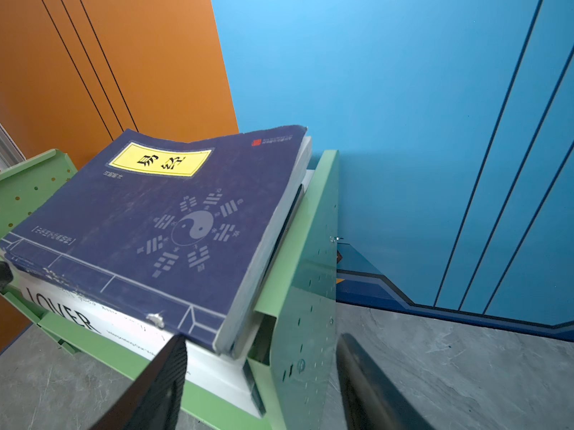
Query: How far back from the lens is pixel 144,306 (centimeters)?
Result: 10.4 cm
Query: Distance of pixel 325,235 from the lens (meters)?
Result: 0.219 m
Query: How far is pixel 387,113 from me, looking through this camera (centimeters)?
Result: 31.5 cm
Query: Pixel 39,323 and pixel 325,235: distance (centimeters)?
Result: 54.3 cm
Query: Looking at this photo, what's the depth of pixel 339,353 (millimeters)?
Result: 95 mm
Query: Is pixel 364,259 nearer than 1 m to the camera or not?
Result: Yep
